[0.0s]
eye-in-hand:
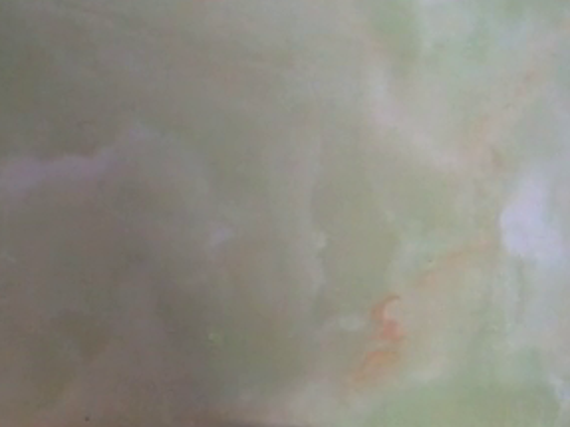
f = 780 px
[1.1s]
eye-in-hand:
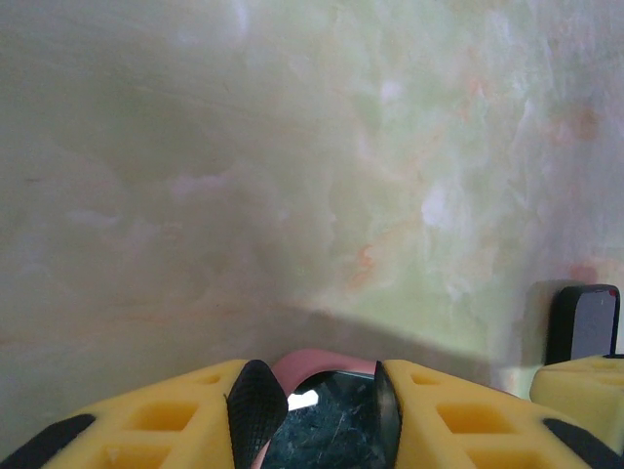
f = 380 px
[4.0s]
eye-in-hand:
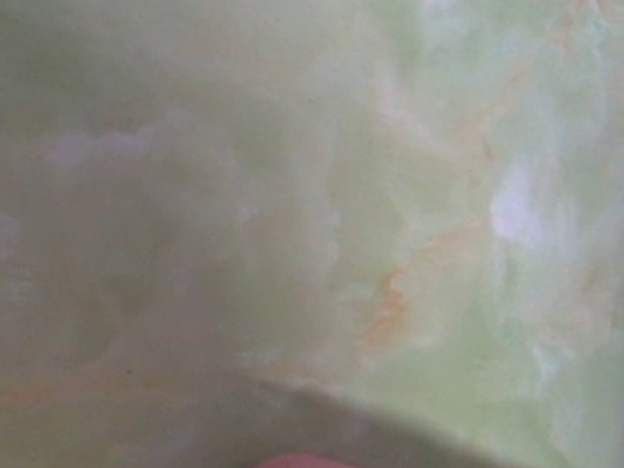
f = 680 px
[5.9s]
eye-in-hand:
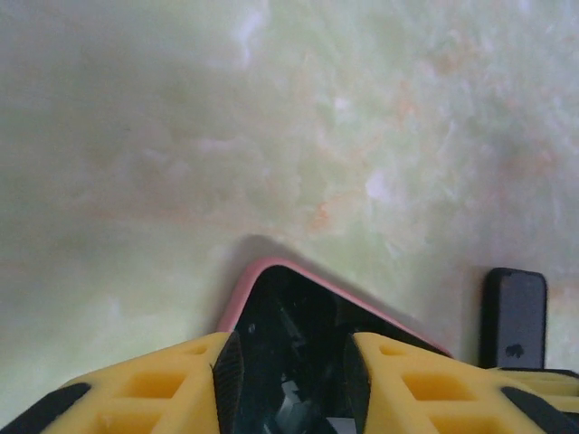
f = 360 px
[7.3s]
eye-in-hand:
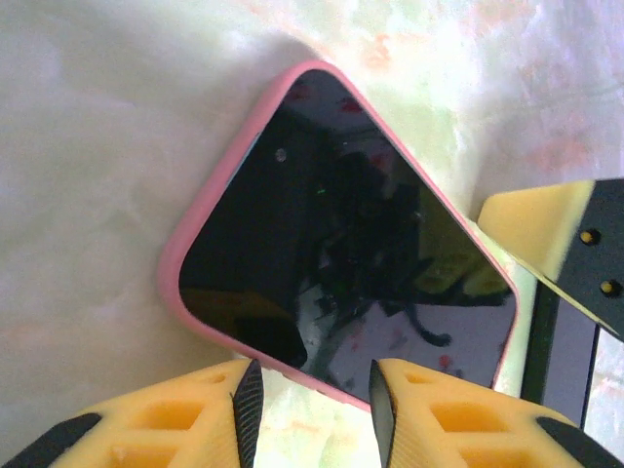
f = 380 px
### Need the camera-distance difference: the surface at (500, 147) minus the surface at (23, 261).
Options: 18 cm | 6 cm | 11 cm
11 cm

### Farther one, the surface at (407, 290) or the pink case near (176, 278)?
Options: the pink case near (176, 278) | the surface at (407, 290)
the surface at (407, 290)

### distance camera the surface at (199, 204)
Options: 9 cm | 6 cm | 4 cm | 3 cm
9 cm

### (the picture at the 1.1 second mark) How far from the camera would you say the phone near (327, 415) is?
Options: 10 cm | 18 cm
10 cm

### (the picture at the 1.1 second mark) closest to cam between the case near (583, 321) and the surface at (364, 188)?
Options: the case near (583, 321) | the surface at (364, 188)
the surface at (364, 188)

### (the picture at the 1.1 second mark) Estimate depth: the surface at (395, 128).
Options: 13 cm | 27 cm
13 cm

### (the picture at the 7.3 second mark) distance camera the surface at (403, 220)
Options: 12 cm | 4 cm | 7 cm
12 cm

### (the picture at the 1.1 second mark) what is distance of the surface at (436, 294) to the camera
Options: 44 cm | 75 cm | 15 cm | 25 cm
15 cm

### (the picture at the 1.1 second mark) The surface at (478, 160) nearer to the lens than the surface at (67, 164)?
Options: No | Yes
No

